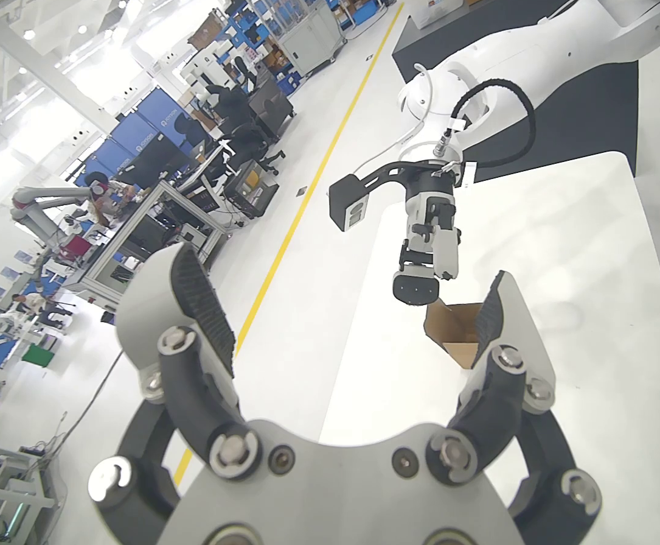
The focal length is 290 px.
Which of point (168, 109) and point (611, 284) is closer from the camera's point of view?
point (611, 284)

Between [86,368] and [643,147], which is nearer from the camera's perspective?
[643,147]

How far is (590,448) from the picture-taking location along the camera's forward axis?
369 millimetres

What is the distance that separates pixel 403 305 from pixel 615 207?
0.46 m

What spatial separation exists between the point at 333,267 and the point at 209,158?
77.54 inches

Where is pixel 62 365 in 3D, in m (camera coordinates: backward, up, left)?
(-4.982, -1.598, 4.618)

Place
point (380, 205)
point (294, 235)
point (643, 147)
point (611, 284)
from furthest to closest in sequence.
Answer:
point (294, 235)
point (380, 205)
point (643, 147)
point (611, 284)

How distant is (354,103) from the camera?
3.47 m

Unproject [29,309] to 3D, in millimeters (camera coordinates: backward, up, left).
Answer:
(-5921, -770, 6261)

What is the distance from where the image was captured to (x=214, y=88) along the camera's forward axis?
3940mm

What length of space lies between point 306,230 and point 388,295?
6.087 ft

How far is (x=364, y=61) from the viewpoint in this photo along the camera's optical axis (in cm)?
425.5

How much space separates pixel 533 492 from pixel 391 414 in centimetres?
56.0

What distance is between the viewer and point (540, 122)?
107.5 centimetres

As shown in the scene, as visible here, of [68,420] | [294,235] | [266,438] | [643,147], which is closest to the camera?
[266,438]

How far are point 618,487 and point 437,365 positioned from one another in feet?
0.99

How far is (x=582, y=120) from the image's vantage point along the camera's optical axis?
101.1 cm

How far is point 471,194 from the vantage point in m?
0.74

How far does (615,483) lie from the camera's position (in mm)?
332

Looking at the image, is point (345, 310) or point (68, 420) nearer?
point (345, 310)

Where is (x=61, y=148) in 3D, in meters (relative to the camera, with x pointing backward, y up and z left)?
(-5.446, 2.400, 5.273)

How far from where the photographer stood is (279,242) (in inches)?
106.07

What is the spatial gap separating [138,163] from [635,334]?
3.81m
